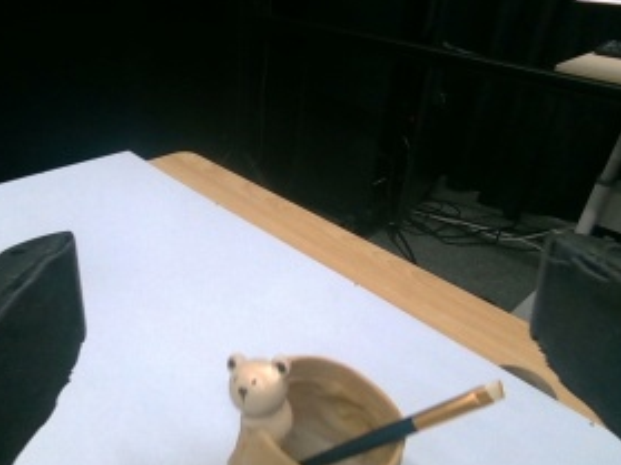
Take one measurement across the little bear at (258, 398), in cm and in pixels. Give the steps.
Real size: about 2.4 cm
Endpoints: (233, 400), (286, 396)
Apparent size = sqrt((286 - 233)^2 + (400 - 396)^2) = 53 px
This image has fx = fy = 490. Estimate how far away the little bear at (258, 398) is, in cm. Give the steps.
Depth = focal length * real size / apparent size = 490 * 2.4 / 53 = 22.2 cm
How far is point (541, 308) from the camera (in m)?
0.085
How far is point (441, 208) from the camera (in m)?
2.022
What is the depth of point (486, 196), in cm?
200.8
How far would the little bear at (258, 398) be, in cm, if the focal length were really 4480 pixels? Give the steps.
Depth = focal length * real size / apparent size = 4480 * 2.4 / 53 = 202.9 cm
